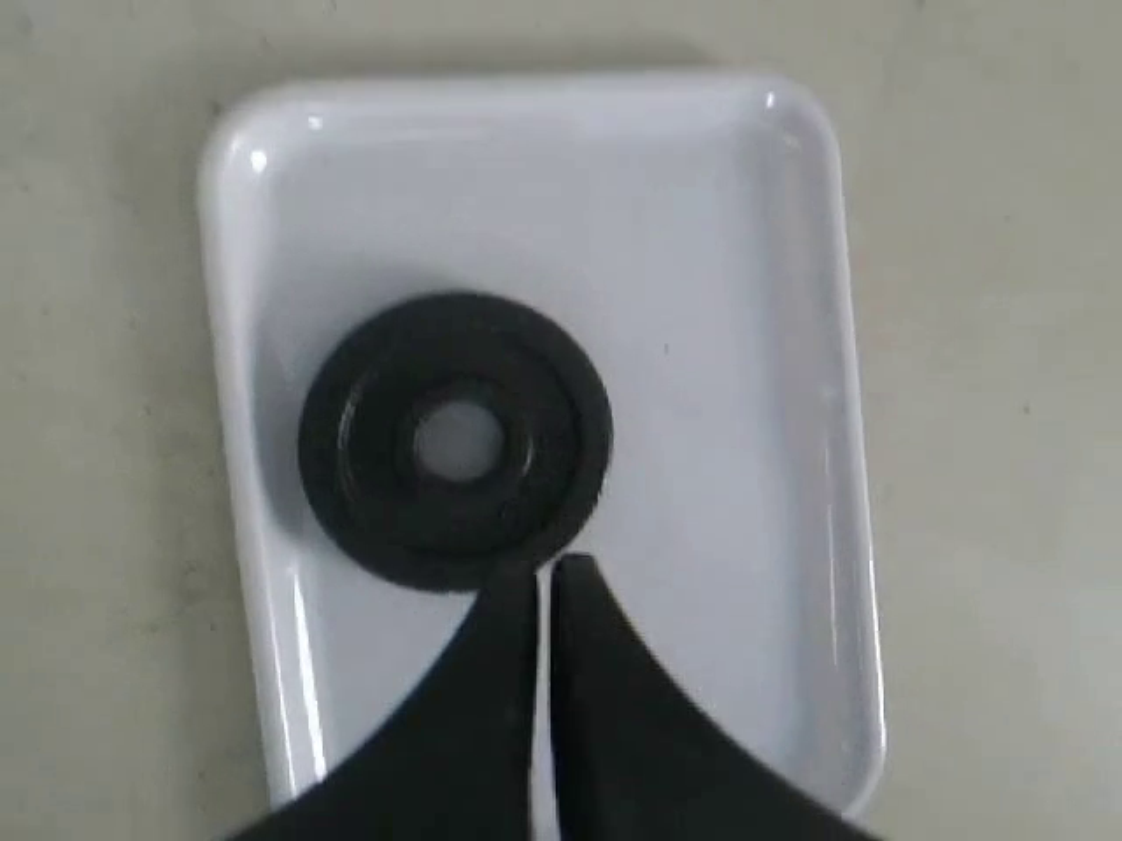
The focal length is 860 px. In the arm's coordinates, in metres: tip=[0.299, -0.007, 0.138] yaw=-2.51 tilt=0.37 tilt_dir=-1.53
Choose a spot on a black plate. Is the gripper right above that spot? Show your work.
Black plate: pixel (453, 440)
Where the gripper would land: (449, 463)
Offset right in the image ≈ 0.001 m
Offset up in the image ≈ 0.007 m
Image right, in the arm's axes = (cos(yaw), sin(yaw)) = (cos(-2.51), sin(-2.51)) = (-0.807, -0.590)
Image up, in the arm's axes = (-sin(yaw), cos(yaw)) = (0.590, -0.807)
Move = offset right × image right + offset up × image up = 0.001 × (-0.807, -0.590) + 0.007 × (0.590, -0.807) = (0.003, -0.006) m
New position = tip + move = (0.299, -0.007) + (0.003, -0.006) = (0.302, -0.013) m
Length of the move = √(0.003² + (-0.006)²) = 0.007 m
Lined up (within 0.02 m)? 0.007 < 0.02, so yes
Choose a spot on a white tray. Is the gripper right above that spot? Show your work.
White tray: pixel (737, 351)
Where the gripper would land: (449, 463)
Offset right in the image ≈ 0.093 m
Offset up in the image ≈ 0.035 m
Image right, in the arm's axes = (cos(yaw), sin(yaw)) = (cos(-2.51), sin(-2.51)) = (-0.807, -0.590)
Image up, in the arm's axes = (-sin(yaw), cos(yaw)) = (0.590, -0.807)
Move = offset right × image right + offset up × image up = 0.093 × (-0.807, -0.590) + 0.035 × (0.590, -0.807) = (-0.054, -0.083) m
New position = tip + move = (0.299, -0.007) + (-0.054, -0.083) = (0.245, -0.090) m
Length of the move = √((-0.054)² + (-0.083)²) = 0.099 m
Lined up (within 0.02 m)? 0.099 ≥ 0.02, so no
